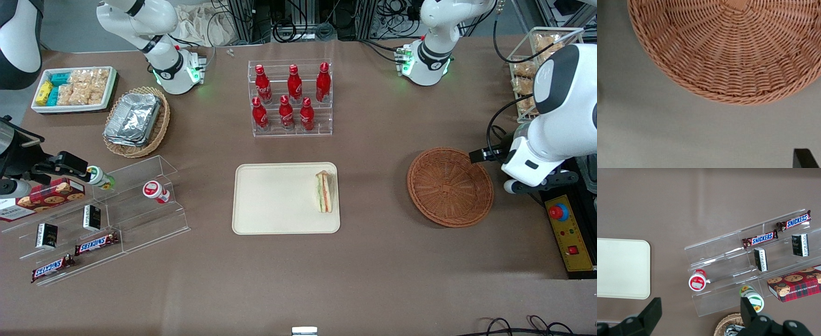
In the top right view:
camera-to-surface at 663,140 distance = 63.6 centimetres
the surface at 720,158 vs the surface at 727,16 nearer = The surface at 727,16
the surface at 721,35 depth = 49.1 centimetres
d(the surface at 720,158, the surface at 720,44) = 23.3 centimetres
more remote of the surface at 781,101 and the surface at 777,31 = The surface at 781,101
